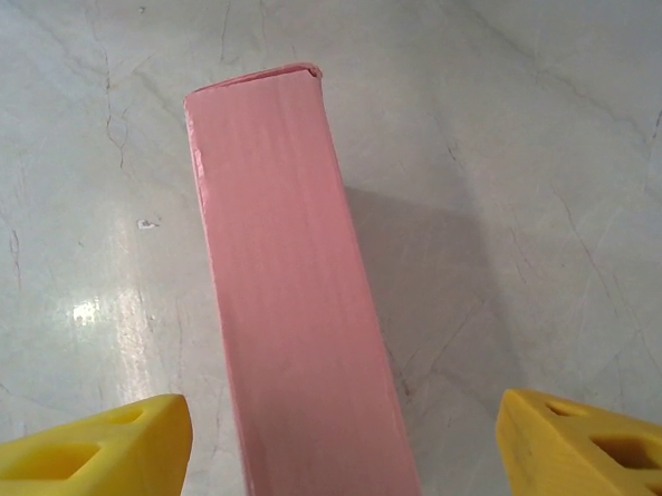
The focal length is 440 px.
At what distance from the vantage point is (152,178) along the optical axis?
24.0 centimetres

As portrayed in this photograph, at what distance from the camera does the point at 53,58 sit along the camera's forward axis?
0.26 meters

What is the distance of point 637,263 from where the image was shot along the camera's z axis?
217 mm

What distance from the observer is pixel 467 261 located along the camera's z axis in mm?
221

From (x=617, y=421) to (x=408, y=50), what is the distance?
9.03 inches

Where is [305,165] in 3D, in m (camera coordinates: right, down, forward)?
(-0.007, -0.024, 0.126)

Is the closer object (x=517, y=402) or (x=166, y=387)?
(x=517, y=402)

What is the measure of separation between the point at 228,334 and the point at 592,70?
249 mm

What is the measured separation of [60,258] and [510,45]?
0.28 meters

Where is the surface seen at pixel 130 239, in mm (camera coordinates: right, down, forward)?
(-106, -5, 232)

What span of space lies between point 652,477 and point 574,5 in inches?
11.05

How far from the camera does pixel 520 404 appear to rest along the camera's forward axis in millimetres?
82

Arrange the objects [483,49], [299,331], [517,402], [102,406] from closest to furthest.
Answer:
[517,402]
[299,331]
[102,406]
[483,49]

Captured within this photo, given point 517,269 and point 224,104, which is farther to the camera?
point 517,269

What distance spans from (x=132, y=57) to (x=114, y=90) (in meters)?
0.02

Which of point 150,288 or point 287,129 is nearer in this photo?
point 287,129

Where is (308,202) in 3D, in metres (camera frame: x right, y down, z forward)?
(-0.006, -0.013, 0.123)

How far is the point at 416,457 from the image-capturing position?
0.20 metres

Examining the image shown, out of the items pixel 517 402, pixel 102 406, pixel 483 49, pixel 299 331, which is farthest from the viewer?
pixel 483 49

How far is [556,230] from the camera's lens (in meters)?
0.22

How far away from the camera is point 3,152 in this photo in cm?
24.8

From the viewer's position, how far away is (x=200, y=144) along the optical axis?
0.13 m

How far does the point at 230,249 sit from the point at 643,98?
0.809 feet
